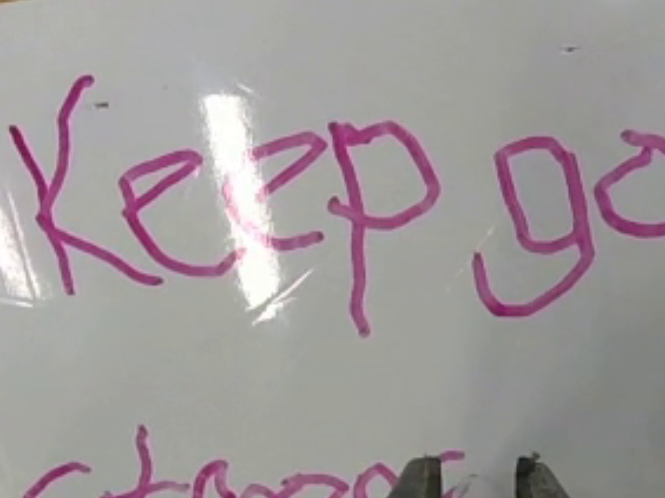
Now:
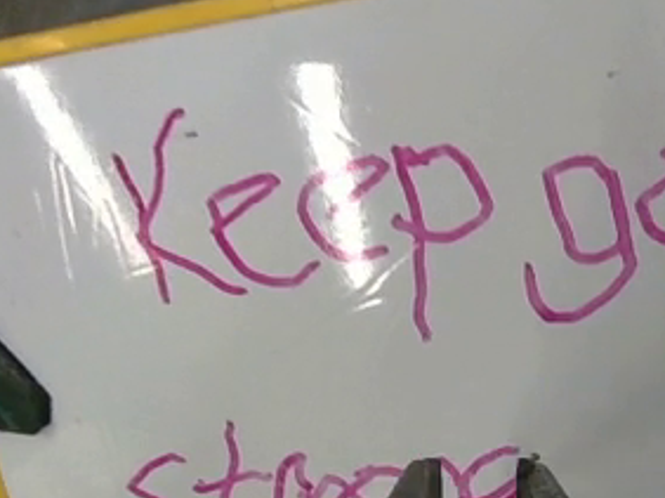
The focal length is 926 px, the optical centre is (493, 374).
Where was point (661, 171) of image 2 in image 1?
[622, 154]
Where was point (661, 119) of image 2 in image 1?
[623, 99]
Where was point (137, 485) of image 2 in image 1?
[34, 497]
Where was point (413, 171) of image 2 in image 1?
[353, 150]
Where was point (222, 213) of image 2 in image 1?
[136, 194]
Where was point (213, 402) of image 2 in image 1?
[122, 404]
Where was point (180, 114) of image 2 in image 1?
[89, 81]
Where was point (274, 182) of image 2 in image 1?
[196, 161]
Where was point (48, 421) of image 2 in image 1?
out of view
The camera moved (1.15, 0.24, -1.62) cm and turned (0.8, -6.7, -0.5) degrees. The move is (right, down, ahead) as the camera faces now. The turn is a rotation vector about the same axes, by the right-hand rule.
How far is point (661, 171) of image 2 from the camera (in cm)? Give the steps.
Match in image 1: (622, 154)
Lens distortion: small
With the camera's turn undone = (622, 154) rotated by (-0.8, 6.7, 0.5) degrees = (736, 164)
Parallax in x = 736 - 661 = 75 px
Pixels from centre = 736 - 493 = 243 px
Depth = (focal length · move right - pixels from centre · move ahead) / parallax = (926 · 1.15 - 243 · (-1.62)) / 75 = (1064.9 - (-393.66)) / 75 = 1458.56 / 75 = 19.4 cm
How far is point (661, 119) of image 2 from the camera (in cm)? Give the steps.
Match in image 1: (623, 99)
Lens distortion: small
With the camera's turn undone = (623, 99) rotated by (-0.8, 6.7, 0.5) degrees = (737, 108)
Parallax in x = 737 - 661 = 76 px
Pixels from centre = 737 - 493 = 244 px
Depth = (focal length · move right - pixels from centre · move ahead) / parallax = (926 · 1.15 - 244 · (-1.62)) / 76 = (1064.9 - (-395.28)) / 76 = 1460.18 / 76 = 19.2 cm
